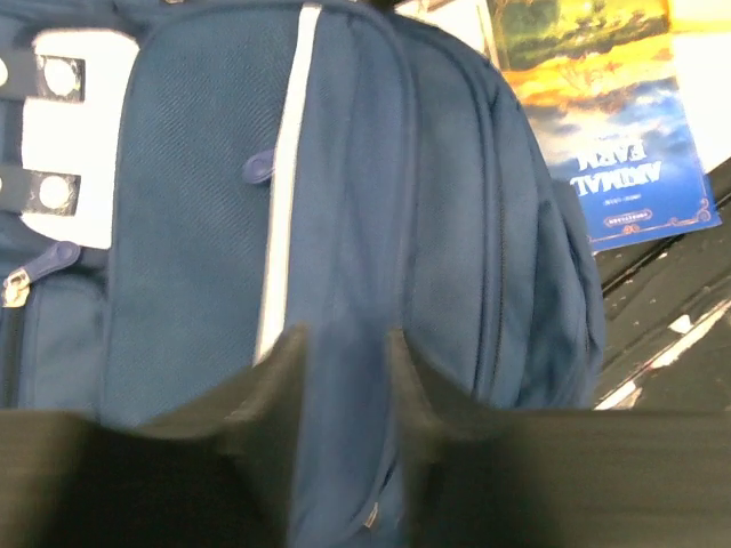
### By how much does the camera's distance to pixel <237, 19> exceed its distance to pixel <268, 425> (cm)?
12.5 centimetres.

### Pixel <641, 128> is how far from the camera (cm)?
34.0 centimetres.

### how far away is pixel <711, 104> from the camera in this shot
Use cm.
35.6 centimetres.

